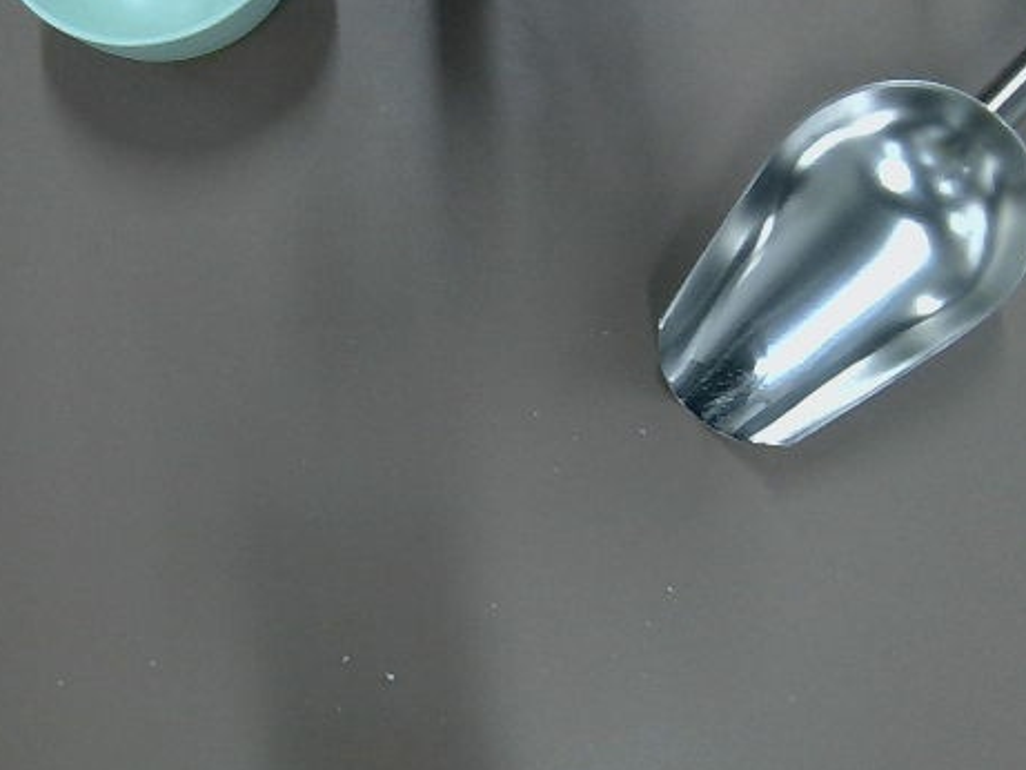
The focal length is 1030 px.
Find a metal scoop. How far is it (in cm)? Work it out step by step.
Pixel: (884, 232)
Opposite edges: (846, 96), (990, 313)
Size in the image = √((990 − 846)² + (313 − 96)²) = 260 px
Actual size ≈ 9.6 cm
Distance from the camera = focal length × actual size / size in the image = 1030 × 9.6 / 260 = 38.0 cm
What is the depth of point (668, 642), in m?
0.406
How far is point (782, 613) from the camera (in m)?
0.401
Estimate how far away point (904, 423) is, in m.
0.403
